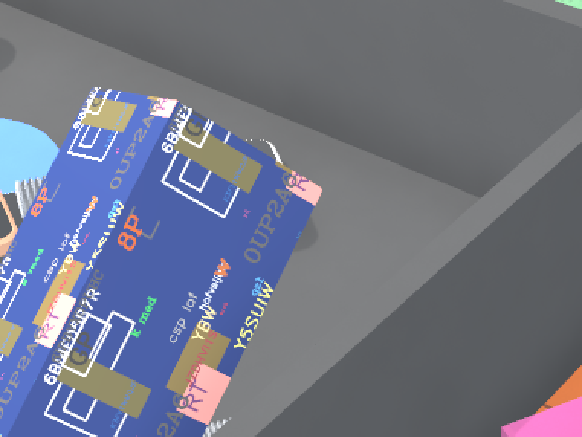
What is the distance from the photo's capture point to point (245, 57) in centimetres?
96.1

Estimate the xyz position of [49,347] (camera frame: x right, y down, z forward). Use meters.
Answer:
(-0.081, 0.043, 0.634)

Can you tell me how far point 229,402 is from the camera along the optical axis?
80.1 cm

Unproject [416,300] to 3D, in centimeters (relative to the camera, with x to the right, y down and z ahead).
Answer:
(4.5, 2.9, 66.9)

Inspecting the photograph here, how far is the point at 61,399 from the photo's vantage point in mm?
637

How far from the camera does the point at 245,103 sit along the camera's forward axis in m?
0.98

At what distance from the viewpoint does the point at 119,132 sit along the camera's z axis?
667mm

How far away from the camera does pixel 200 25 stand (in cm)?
97.1

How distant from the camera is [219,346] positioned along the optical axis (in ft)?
2.19

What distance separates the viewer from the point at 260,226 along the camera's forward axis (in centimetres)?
66.9

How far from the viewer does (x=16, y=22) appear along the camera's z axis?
1065mm
